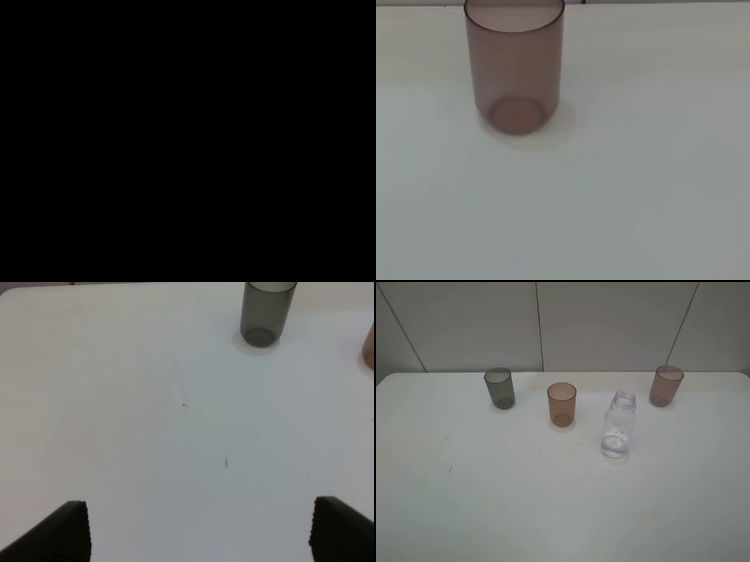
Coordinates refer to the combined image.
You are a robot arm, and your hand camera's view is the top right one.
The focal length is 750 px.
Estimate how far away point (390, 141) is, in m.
0.56
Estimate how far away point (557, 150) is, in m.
0.54
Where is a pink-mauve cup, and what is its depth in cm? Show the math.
Location: (515, 56)
Opposite edges: (470, 57), (561, 57)
Apparent span = 561 - 470 = 91 px
Real span ~ 6.3 cm
Distance from the camera = focal length * real span / apparent span = 750 * 6.3 / 91 = 51.9 cm
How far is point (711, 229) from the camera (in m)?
0.49
